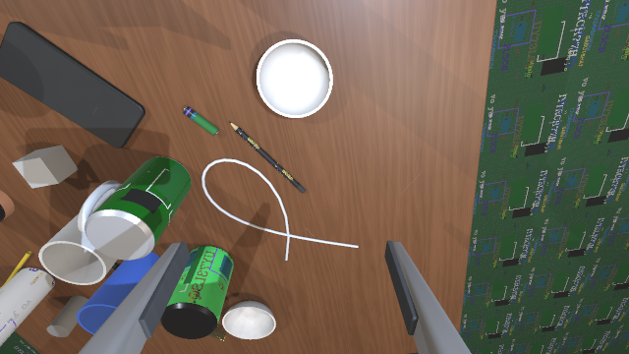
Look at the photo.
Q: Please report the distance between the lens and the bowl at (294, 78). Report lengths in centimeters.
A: about 33.5 cm
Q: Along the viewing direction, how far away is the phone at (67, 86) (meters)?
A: about 0.329 m
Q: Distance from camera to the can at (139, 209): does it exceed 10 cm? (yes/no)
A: yes
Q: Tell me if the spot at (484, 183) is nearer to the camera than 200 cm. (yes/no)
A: yes
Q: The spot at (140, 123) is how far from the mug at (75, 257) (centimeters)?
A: about 17.9 cm
